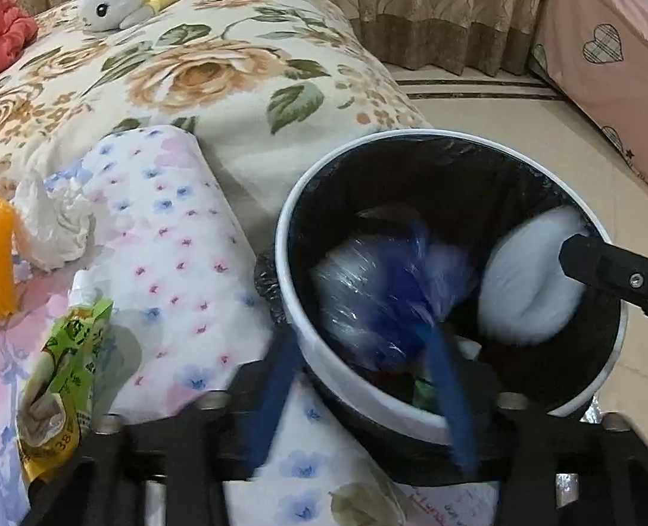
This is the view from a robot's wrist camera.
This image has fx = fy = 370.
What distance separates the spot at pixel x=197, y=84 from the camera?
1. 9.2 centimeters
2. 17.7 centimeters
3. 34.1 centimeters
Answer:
3
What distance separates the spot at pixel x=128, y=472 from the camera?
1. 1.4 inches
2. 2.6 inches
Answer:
2
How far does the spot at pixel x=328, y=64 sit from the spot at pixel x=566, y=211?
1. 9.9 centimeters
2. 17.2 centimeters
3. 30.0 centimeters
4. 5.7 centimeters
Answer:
3
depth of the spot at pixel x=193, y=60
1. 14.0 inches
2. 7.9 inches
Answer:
1
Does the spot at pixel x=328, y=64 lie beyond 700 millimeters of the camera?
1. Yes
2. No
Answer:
2
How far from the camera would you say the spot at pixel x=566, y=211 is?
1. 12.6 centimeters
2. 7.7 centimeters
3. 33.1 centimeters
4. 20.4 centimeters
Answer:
4
